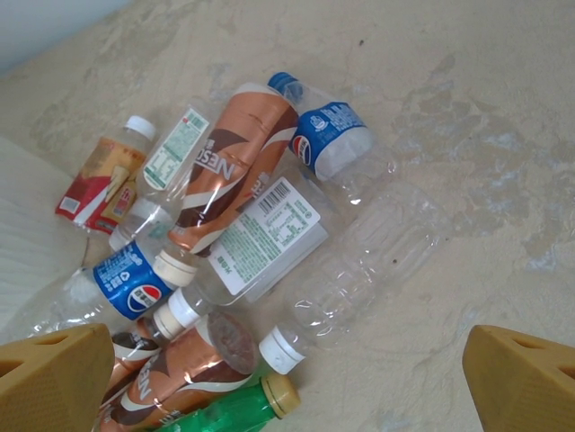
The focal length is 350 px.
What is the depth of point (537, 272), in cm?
25.5
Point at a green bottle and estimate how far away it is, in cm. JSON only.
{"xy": [244, 411], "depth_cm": 24.5}
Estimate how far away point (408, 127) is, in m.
0.32
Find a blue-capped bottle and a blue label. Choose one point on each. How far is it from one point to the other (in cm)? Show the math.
Blue-capped bottle: at (334, 143), depth ≈ 28.2 cm
Blue label: at (124, 276), depth ≈ 28.5 cm
Offset across the image ≈ 20.0 cm
Depth offset = 28.5 - 28.2 = 0.3 cm
Distance = √(offset across the image² + depth offset²) = √(20.0² + 0.3²) = 20.0 cm
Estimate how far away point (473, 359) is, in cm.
8.9
